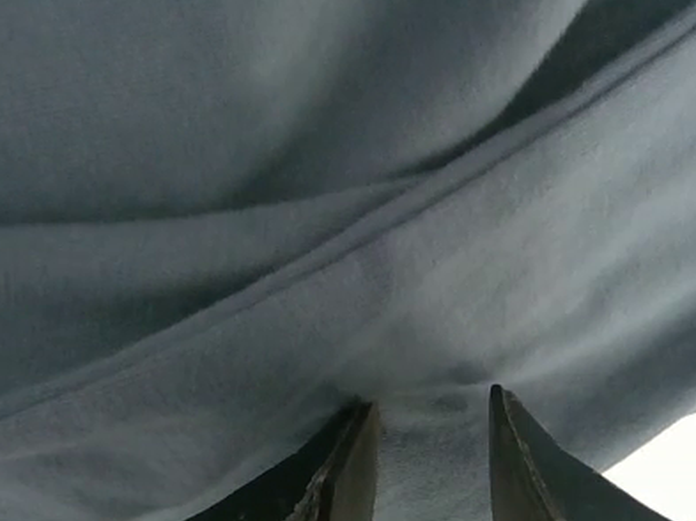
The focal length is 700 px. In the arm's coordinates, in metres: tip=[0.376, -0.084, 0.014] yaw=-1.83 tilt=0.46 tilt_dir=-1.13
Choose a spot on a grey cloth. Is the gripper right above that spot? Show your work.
Grey cloth: pixel (222, 167)
Spot straight below the gripper: (425, 405)
Gap right in the picture ~ -0.033 m
Gap up in the picture ~ 0.059 m
Picture right, in the arm's axes = (cos(yaw), sin(yaw)) = (cos(-1.83), sin(-1.83)) = (-0.256, -0.967)
Picture up, in the arm's axes = (-sin(yaw), cos(yaw)) = (0.967, -0.256)
Move = gap right * picture right + gap up * picture up = -0.033 * (-0.256, -0.967) + 0.059 * (0.967, -0.256) = (0.066, 0.017) m
Goal = tip + move = (0.376, -0.084) + (0.066, 0.017) = (0.442, -0.067) m
Length of the move = sqrt(0.066**2 + 0.017**2) = 0.068 m
Lined up (within 0.02 m)? 0.068 >= 0.02, so no
